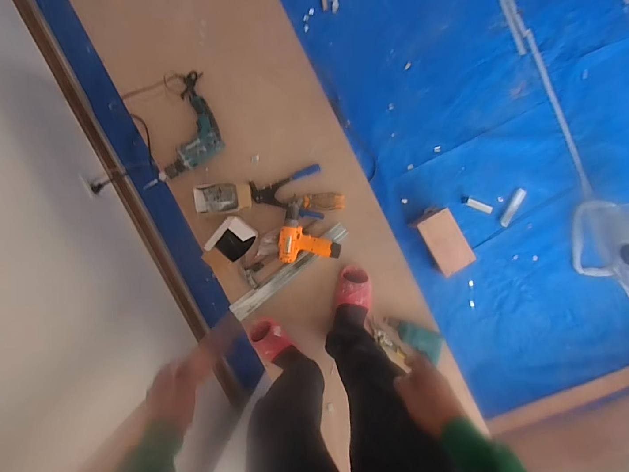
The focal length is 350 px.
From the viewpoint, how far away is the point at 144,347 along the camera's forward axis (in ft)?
4.633

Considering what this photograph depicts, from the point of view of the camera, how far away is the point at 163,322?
1529 mm

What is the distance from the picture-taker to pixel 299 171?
1.121 metres

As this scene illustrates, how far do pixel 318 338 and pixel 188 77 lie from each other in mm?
918

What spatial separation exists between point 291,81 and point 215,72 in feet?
0.797

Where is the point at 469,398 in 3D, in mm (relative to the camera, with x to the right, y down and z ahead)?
(511, 538, 1185)

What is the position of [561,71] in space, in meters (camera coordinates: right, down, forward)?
(1.176, -0.787, 1.730)

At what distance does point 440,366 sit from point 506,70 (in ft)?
4.641

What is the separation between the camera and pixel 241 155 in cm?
112.0

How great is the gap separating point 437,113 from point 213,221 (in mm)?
1238

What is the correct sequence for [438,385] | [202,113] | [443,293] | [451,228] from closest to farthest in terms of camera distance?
[438,385] < [202,113] < [451,228] < [443,293]

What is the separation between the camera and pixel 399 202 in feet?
5.919

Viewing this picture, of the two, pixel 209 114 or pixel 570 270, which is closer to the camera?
pixel 209 114

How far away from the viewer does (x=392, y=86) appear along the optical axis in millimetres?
1719

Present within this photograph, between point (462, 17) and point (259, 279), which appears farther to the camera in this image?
point (462, 17)

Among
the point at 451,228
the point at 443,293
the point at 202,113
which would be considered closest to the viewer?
the point at 202,113

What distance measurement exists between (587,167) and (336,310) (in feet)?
5.037

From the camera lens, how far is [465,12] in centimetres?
166.4

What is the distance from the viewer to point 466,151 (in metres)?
1.759

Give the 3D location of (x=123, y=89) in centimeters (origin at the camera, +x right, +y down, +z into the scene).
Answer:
(-58.2, -44.5, 105.7)

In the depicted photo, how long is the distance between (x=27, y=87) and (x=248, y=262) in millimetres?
1112

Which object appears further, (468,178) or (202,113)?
(468,178)

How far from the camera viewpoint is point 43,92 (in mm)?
1363
